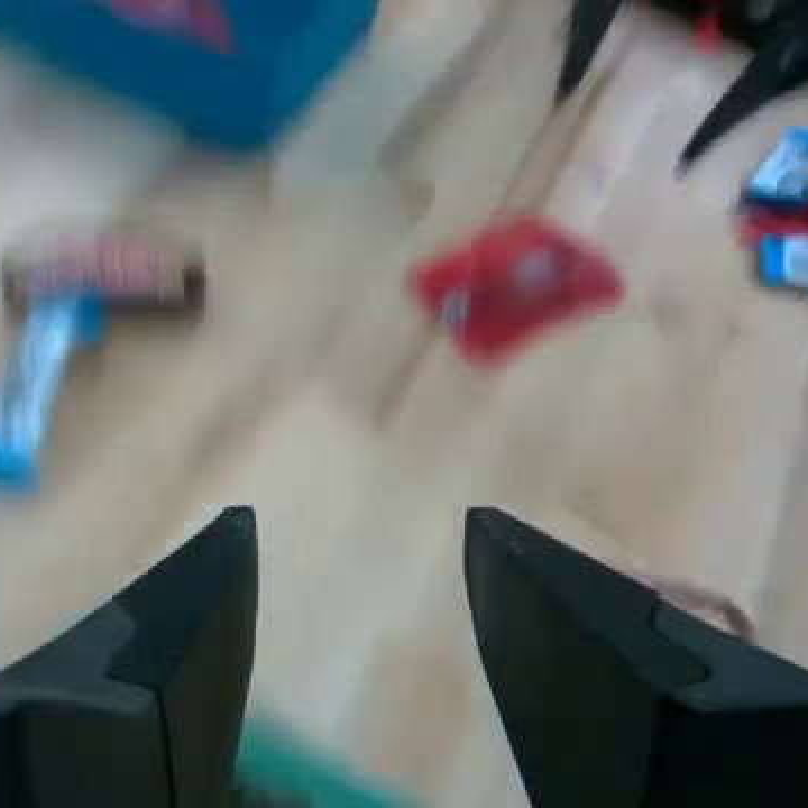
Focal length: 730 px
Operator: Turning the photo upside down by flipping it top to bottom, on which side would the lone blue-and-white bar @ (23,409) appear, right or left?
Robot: left
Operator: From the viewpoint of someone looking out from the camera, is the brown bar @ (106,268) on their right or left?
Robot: left
